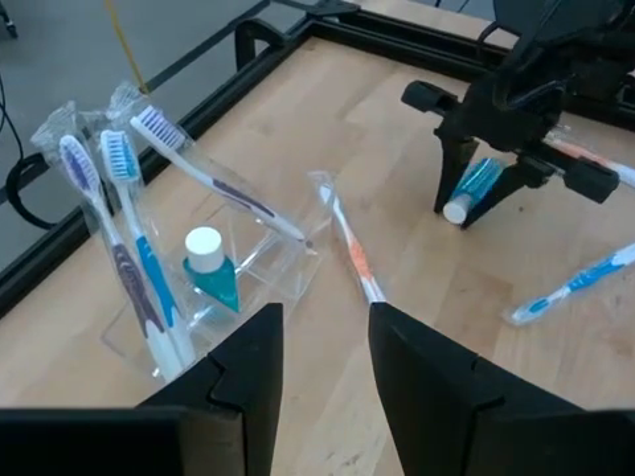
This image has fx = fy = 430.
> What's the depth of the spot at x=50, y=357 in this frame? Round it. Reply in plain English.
The camera is separated from the spot at x=50, y=357 by 30 cm.
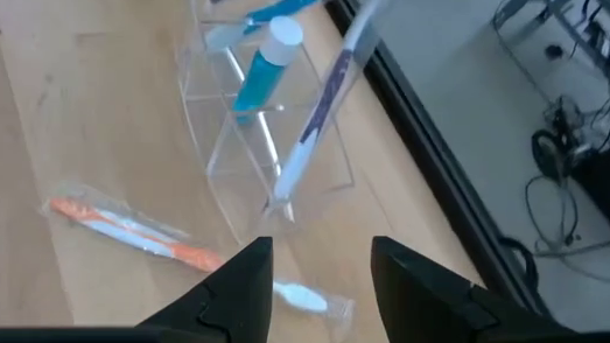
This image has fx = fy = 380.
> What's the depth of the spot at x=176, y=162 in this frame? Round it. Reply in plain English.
The camera is separated from the spot at x=176, y=162 by 27 cm.
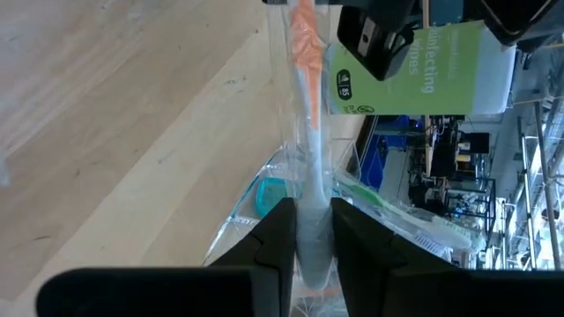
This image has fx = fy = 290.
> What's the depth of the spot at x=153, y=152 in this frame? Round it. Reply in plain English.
The camera is separated from the spot at x=153, y=152 by 19 cm.
